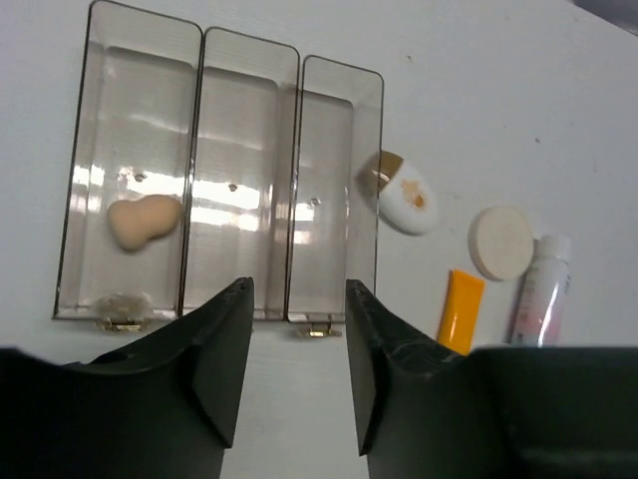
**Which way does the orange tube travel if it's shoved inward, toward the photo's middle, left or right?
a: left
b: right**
a: left

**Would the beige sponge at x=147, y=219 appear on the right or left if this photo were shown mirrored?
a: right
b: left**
a: right

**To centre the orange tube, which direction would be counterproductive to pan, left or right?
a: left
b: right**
a: left

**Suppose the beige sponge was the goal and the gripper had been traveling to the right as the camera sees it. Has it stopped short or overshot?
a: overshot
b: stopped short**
a: overshot

